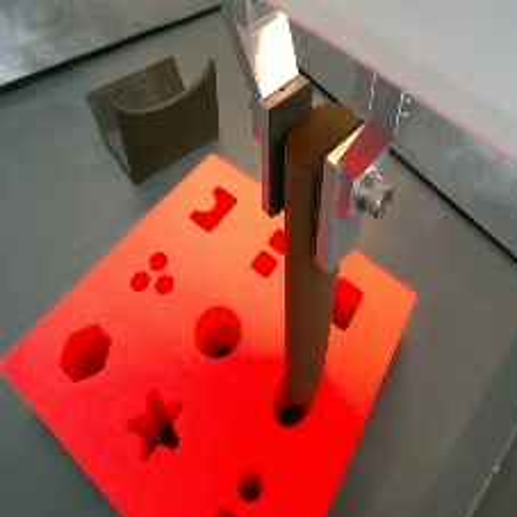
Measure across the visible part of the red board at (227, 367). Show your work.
True span ≈ 22.6 cm
Edge pixels: (112, 252), (339, 479)
Span in the image = √((339 − 112)² + (479 − 252)²) = 321 px
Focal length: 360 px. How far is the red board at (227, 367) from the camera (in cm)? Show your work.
Depth = focal length × true span / span in the image = 360 × 22.6 / 321 = 25.3 cm
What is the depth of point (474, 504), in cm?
27.5
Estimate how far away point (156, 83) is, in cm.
46.5
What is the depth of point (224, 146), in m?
0.453
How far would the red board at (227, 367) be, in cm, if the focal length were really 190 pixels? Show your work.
Depth = focal length × true span / span in the image = 190 × 22.6 / 321 = 13.4 cm
